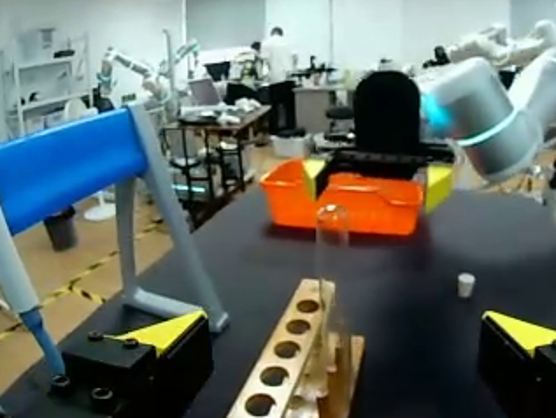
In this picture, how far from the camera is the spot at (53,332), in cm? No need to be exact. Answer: About 154 cm from the camera.
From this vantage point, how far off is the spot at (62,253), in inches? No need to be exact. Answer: The camera is 90 in from the spot at (62,253).
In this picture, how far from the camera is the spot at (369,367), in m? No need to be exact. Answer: The camera is 0.36 m from the spot at (369,367).
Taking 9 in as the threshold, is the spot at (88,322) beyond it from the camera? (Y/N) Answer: Y
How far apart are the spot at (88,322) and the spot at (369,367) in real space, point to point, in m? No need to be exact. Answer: Straight line: 0.37 m.
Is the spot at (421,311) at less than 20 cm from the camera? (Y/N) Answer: N
